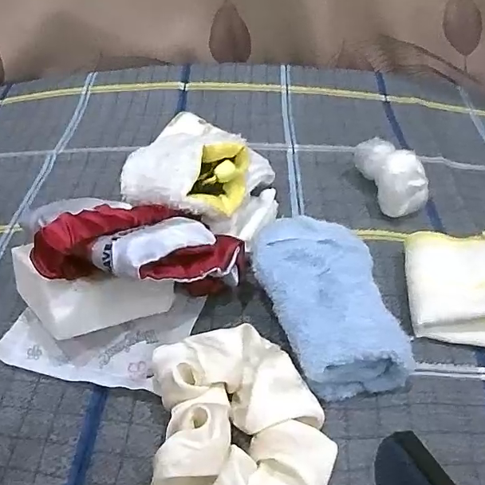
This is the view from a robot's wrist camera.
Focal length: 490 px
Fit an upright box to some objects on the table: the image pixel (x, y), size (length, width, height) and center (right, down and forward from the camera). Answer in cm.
blue folded towel: [317, 275], [9.9, 6.6, 3.4], [4.4, 3.3, 25.5] cm

